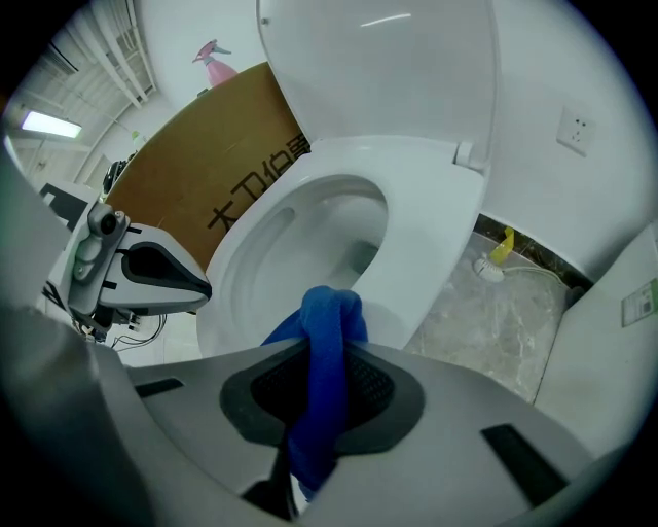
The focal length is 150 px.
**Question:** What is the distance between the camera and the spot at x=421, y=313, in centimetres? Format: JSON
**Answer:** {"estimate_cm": 11.4}

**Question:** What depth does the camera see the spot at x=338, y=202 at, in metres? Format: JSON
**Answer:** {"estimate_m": 0.332}

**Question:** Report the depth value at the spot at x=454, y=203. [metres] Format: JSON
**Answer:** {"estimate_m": 0.136}

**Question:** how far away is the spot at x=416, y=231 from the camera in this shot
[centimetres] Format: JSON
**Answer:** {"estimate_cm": 14.6}

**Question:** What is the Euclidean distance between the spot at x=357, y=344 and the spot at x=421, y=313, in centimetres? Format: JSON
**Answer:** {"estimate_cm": 6.2}

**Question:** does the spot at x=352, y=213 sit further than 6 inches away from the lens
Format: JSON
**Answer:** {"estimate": true}

